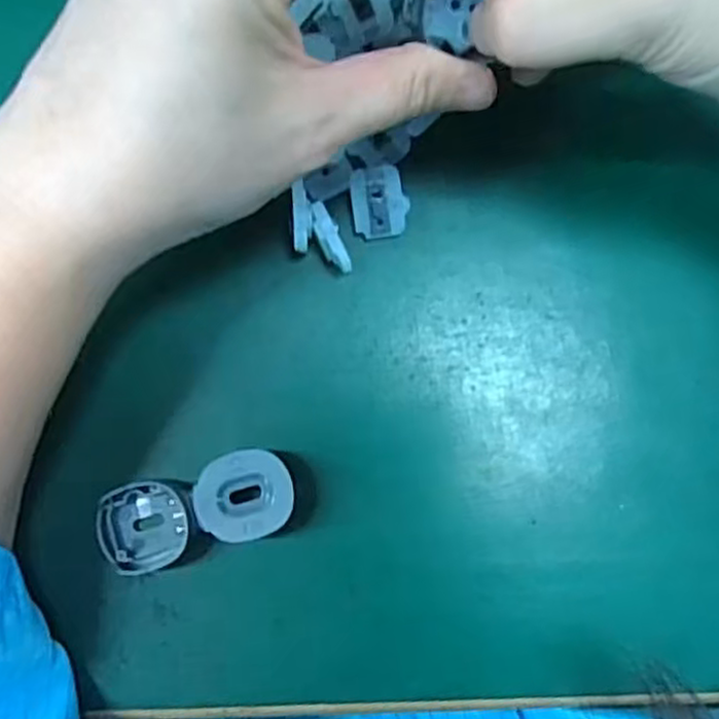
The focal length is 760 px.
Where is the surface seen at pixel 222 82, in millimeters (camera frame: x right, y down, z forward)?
(-28, -57, 156)

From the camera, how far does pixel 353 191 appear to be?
23.6 cm

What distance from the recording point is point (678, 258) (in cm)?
24.5

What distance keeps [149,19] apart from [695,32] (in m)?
0.112

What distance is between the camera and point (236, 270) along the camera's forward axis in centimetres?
23.7

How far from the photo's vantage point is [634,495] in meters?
0.248

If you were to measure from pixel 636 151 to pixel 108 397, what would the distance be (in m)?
0.182

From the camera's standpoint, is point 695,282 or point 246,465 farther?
point 695,282

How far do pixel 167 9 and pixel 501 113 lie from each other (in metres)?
0.125

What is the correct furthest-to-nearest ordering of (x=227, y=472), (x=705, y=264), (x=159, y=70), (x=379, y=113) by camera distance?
1. (x=705, y=264)
2. (x=227, y=472)
3. (x=379, y=113)
4. (x=159, y=70)

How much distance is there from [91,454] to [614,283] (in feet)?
0.573

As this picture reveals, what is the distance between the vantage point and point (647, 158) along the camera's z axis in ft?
0.789

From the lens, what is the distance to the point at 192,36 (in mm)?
151

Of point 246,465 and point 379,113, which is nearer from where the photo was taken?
point 379,113

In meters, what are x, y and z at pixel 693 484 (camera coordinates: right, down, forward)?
(0.108, 0.041, 0.246)

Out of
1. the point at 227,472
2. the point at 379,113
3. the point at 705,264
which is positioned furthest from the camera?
the point at 705,264

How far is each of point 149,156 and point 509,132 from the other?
130 mm

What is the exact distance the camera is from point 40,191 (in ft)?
0.537

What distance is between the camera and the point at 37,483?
230 millimetres

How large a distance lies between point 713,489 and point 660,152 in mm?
108

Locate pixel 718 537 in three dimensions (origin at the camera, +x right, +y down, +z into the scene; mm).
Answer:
(114, 57, 243)

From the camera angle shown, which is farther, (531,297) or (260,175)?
(531,297)

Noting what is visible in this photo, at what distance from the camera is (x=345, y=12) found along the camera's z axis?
0.791 ft
